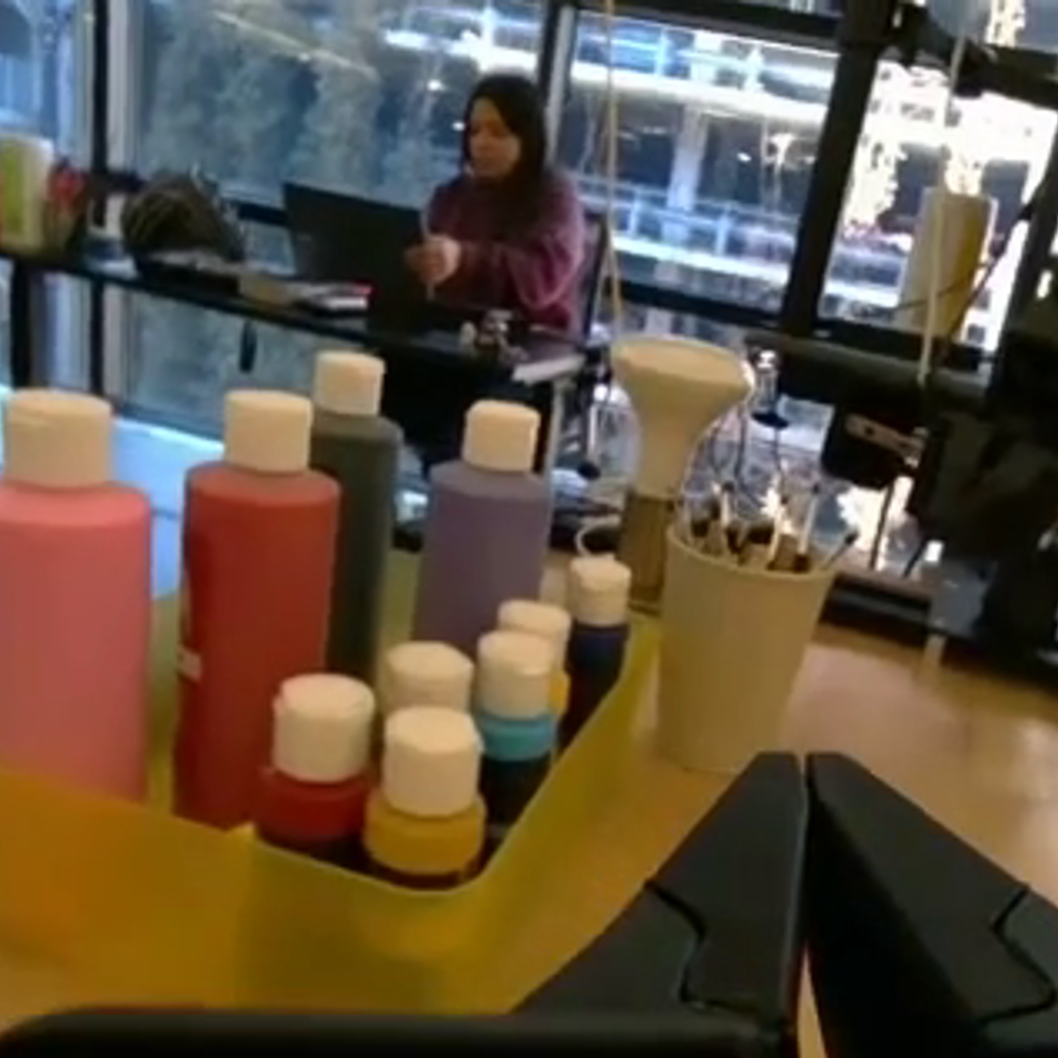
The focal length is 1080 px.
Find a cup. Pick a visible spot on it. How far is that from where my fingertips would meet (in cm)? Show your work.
Where the fingertips would meet: pixel (794, 800), depth ≈ 11.0 cm
Cup: pixel (739, 612), depth ≈ 49.1 cm
Ahead = object depth − fingertip depth = 49.1 − 11.0 = 38.1 cm
Right of the fingertips ≈ 1.0 cm
Down from the fingertips ≈ -1.9 cm
Total distance = √(ahead² + right² + down²) = √(38.1² + 1.0² + (-1.9)²) = 38.2 cm
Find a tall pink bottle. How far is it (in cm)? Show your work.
Pixel: (51, 522)
Opposite edges: (55, 392), (55, 779)
Span in the image = 779 − 392 = 387 px
Real span ≈ 11.2 cm
Depth = focal length × real span / span in the image = 1080 × 11.2 / 387 = 31.3 cm
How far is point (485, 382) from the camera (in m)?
2.059
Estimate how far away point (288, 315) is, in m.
2.049
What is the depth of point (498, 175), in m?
2.348
